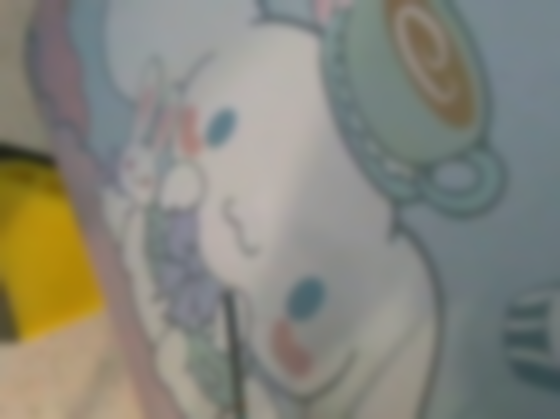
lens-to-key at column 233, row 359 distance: 0.112 m.
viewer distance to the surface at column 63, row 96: 0.156 m.
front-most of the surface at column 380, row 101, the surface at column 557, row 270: The surface at column 557, row 270.
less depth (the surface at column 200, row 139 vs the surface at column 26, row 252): The surface at column 200, row 139.
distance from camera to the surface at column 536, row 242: 0.079 m.
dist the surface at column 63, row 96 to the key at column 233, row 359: 0.080 m.
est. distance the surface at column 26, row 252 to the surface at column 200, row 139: 0.096 m.
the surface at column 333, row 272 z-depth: 0.100 m.
